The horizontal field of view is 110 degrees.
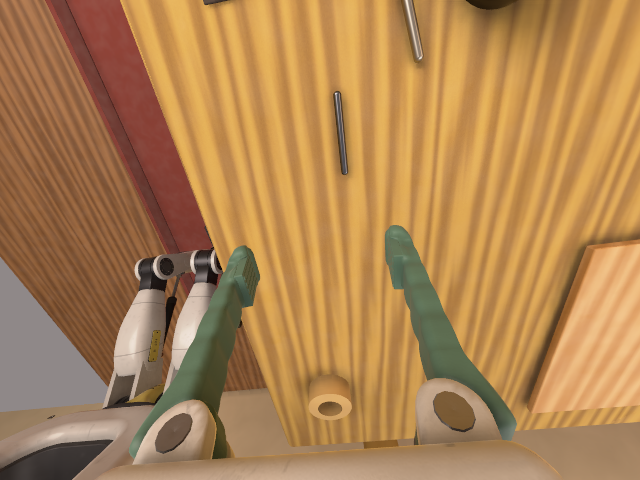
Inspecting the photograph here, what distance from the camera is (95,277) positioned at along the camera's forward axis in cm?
145.6

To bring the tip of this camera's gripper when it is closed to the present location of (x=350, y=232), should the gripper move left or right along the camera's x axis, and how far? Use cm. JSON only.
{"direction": "right", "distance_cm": 5.3}

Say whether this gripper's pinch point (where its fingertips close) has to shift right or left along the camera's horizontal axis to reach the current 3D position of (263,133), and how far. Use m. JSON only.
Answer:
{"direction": "left", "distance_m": 0.082}

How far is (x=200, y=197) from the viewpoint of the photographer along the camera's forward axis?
36.5cm

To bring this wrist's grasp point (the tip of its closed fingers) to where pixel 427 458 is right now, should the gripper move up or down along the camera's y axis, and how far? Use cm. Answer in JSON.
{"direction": "down", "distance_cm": 3.1}

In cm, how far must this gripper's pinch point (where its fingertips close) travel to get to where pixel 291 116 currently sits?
23.6

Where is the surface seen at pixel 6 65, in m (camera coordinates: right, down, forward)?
(-1.392, -0.775, 0.999)

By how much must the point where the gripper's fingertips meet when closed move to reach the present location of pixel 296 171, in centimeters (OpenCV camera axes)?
(-3.6, -11.7, 17.0)

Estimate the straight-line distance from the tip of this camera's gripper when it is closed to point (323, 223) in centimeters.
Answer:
20.9

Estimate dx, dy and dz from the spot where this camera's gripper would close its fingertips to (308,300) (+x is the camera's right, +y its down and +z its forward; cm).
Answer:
(-2.3, 10.9, 27.2)

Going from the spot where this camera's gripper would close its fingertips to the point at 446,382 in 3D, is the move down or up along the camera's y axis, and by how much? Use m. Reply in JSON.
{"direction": "down", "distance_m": 0.029}

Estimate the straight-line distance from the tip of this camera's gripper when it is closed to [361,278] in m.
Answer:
0.269

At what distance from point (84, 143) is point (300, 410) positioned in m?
1.560

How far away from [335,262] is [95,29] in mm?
1425

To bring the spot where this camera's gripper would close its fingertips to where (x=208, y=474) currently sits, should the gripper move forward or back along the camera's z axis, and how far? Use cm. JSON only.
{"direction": "back", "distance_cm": 13.0}

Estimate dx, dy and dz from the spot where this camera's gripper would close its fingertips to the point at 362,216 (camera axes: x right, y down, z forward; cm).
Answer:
(7.1, -5.1, 20.0)

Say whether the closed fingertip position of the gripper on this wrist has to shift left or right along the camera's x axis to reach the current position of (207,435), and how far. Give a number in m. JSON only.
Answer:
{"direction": "left", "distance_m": 0.031}

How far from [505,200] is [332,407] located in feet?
1.866

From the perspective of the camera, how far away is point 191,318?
0.687 m

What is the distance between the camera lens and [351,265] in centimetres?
41.5
